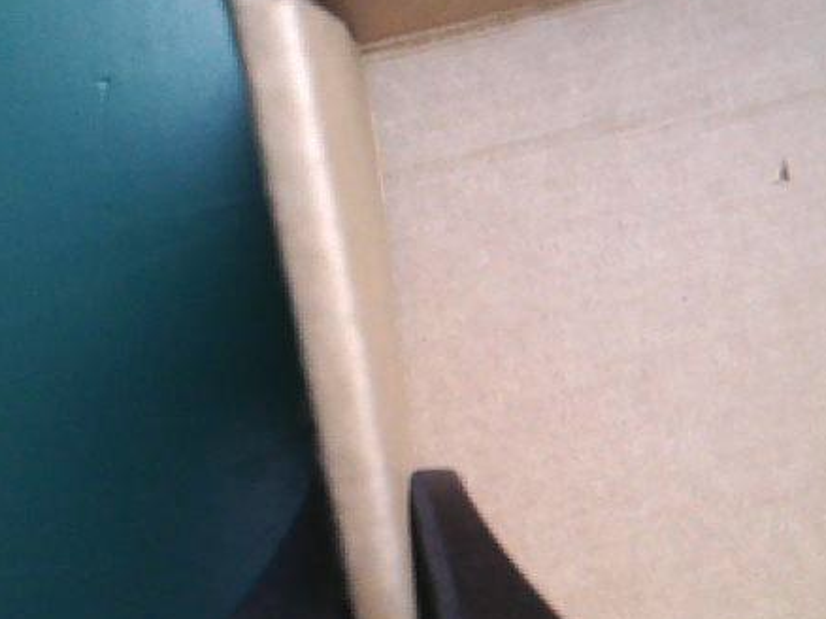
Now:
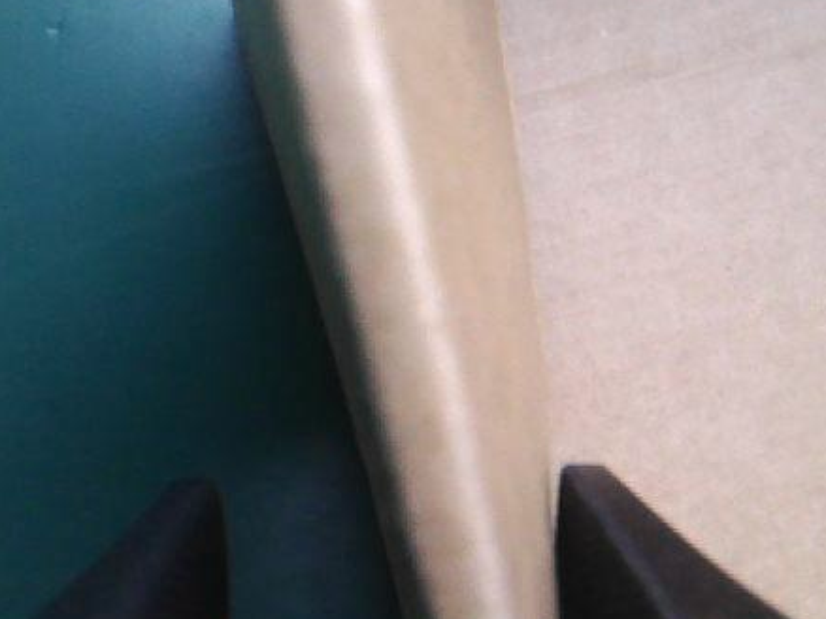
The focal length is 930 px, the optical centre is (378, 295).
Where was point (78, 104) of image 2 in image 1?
[121, 146]
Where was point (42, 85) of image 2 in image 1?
[91, 130]
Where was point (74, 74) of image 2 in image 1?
[119, 120]
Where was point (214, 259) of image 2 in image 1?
[235, 282]
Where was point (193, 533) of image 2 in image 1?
on the gripper
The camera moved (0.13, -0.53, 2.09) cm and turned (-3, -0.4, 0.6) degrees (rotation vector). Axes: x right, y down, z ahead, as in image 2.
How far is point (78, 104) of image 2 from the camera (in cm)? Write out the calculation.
Same point in image 1: (121, 146)
Lens distortion: small
Corrected for the turn = (121, 146) rotated by (3, 0.4, -0.6) degrees = (124, 99)
Shift in x = 124 - 78 = 46 px
Pixels from centre = 124 - 378 = -254 px
Depth = (focal length * move right - pixels from centre * move ahead) / shift = (930 * 0.13 - (-254) * 2.09) / 46 = (120.9 - (-530.86)) / 46 = 651.76 / 46 = 14.2 cm
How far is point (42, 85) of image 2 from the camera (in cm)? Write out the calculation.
Same point in image 1: (91, 130)
Lens distortion: small
Corrected for the turn = (91, 130) rotated by (3, 0.4, -0.6) degrees = (93, 83)
Shift in x = 93 - 42 = 51 px
Pixels from centre = 93 - 378 = -285 px
Depth = (focal length * move right - pixels from centre * move ahead) / shift = (930 * 0.13 - (-285) * 2.09) / 51 = (120.9 - (-595.65)) / 51 = 716.55 / 51 = 14.0 cm
